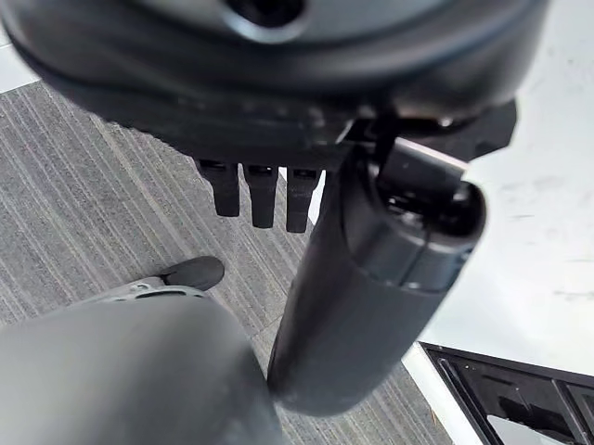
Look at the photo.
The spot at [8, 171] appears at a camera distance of 487 millimeters.
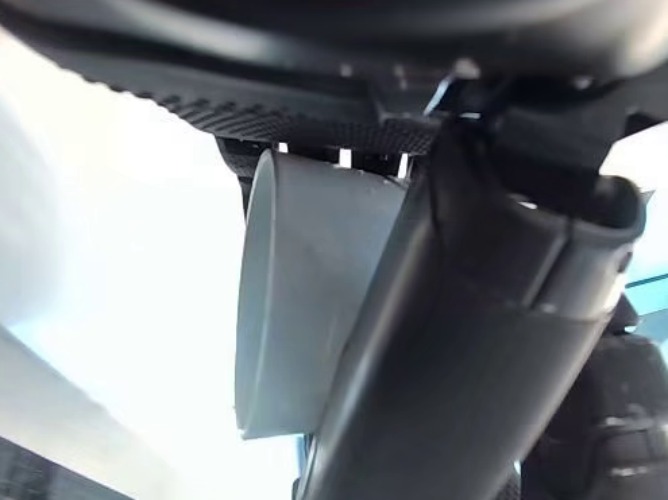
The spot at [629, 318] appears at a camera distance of 87 millimeters.
